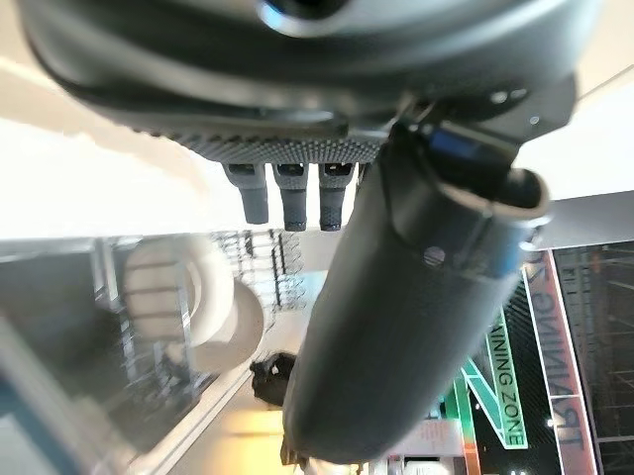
Q: Is the surface at (9, 26) nearer to the point the photo was taken from than the surface at (322, 348)?
A: No.
Q: From the camera, how far is the surface at (494, 166), in inches? Number only.
A: 2
Q: If I'm looking through this camera, how far away is the surface at (337, 393), in inches? Number only.
A: 3
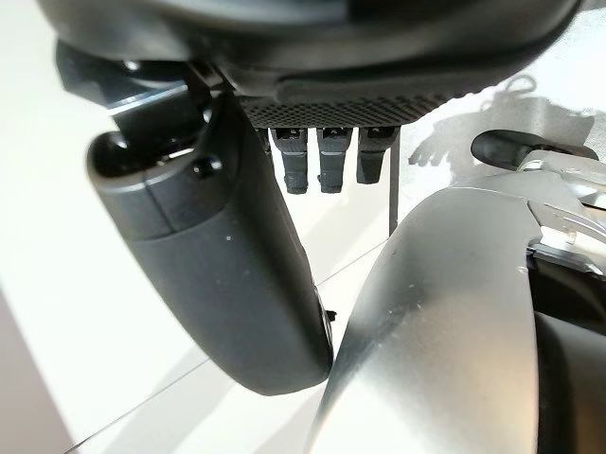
Q: Is the surface at (472, 138) nearer to the point the photo was taken from than the surface at (346, 259)?
A: No.
Q: From the camera, how far is the surface at (345, 349), in inches? Number only.
A: 4
Q: If I'm looking through this camera, how far away is the surface at (415, 427), in inches? Number only.
A: 3
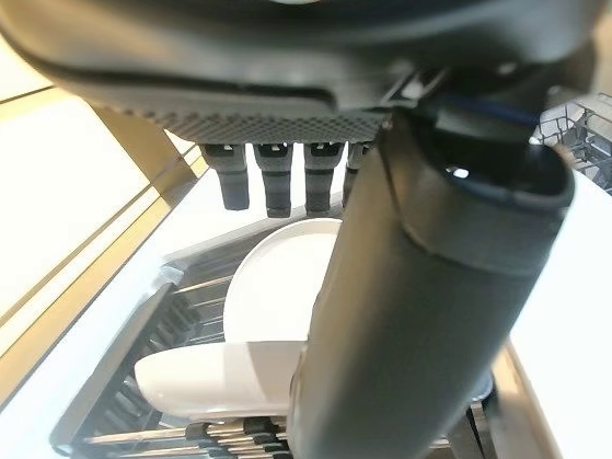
Q: Is the surface at (80, 337) nearer to the point the photo was taken from than the surface at (343, 414)?
A: No.
Q: From the camera, how far is the surface at (70, 398), in inches? Number only.
A: 14
Q: If I'm looking through this camera, how far away is the surface at (208, 278), in inches? Number only.
A: 21
